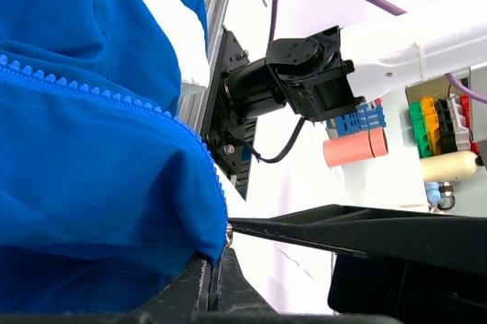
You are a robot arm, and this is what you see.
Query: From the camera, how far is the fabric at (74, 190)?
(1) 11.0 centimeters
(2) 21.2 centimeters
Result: 1
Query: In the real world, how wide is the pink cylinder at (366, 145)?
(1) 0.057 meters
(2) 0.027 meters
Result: 1
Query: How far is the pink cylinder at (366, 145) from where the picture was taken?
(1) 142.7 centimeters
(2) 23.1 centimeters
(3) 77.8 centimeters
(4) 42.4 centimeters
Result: 3
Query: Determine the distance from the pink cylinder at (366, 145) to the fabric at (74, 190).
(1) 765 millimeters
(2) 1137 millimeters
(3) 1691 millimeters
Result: 1
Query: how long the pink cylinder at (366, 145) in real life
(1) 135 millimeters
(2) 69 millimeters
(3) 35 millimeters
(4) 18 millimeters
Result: 1
